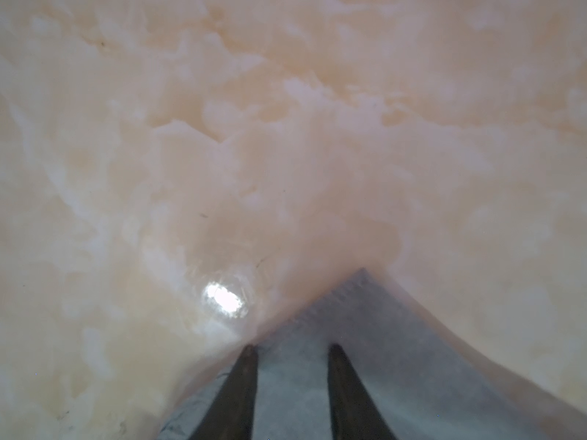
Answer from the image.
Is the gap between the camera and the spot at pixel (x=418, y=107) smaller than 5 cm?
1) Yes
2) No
2) No
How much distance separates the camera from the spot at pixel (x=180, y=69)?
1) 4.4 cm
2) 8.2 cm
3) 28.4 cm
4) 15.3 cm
2) 8.2 cm
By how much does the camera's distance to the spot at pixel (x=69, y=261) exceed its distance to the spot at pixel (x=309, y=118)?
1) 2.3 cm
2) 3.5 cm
1) 2.3 cm
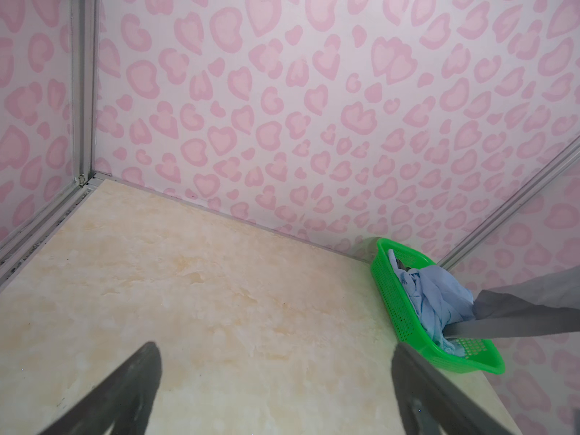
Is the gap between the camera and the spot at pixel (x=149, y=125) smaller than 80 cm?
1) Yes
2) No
1) Yes
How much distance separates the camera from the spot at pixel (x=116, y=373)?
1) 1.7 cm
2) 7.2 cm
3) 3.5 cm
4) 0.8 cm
2) 7.2 cm
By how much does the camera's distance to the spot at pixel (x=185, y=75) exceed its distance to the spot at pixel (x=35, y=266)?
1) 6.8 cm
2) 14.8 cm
2) 14.8 cm
